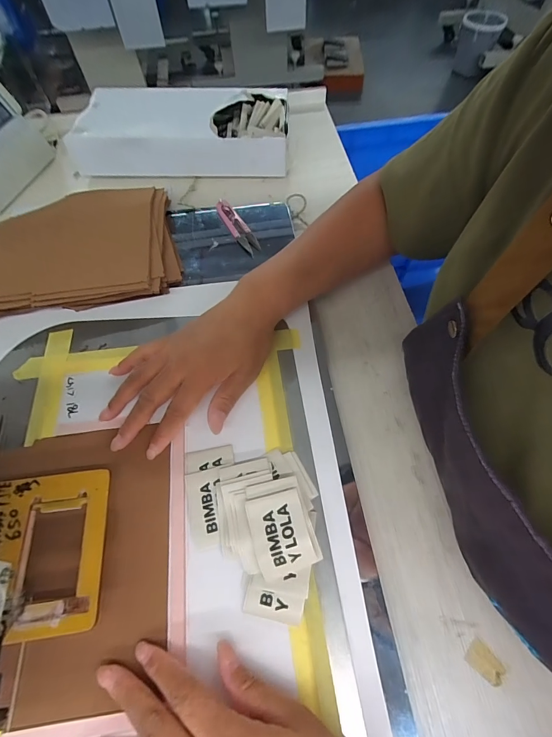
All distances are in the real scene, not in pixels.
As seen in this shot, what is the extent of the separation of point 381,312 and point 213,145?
1.039ft

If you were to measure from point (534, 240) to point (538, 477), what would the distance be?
0.437 ft

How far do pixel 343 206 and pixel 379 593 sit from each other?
361mm

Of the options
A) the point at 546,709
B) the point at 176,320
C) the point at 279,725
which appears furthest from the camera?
the point at 176,320

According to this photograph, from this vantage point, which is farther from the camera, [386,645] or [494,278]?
[386,645]

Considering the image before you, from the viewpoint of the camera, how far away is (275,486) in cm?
26.7

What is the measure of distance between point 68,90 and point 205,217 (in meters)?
2.48

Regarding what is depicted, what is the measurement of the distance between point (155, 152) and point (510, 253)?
47.0 cm

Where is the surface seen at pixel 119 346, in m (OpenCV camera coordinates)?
(-0.160, -0.022, 0.351)

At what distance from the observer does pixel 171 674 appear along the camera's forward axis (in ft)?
0.70

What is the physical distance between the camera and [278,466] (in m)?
0.29

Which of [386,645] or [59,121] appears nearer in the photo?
[386,645]

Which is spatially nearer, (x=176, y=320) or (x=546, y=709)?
(x=546, y=709)

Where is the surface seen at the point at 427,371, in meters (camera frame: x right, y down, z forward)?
(0.114, 0.002, 0.257)

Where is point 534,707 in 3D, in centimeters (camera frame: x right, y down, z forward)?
(17.6, 23.1, 23.4)

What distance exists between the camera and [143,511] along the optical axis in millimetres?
280

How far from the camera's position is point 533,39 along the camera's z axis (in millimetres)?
202

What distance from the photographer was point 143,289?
0.36 meters

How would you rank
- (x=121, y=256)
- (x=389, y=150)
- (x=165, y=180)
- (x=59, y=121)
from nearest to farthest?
(x=121, y=256) → (x=165, y=180) → (x=59, y=121) → (x=389, y=150)

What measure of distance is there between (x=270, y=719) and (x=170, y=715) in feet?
0.19

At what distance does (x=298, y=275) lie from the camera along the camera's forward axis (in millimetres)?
334

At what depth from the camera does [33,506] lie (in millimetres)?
263

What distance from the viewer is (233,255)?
16.47 inches
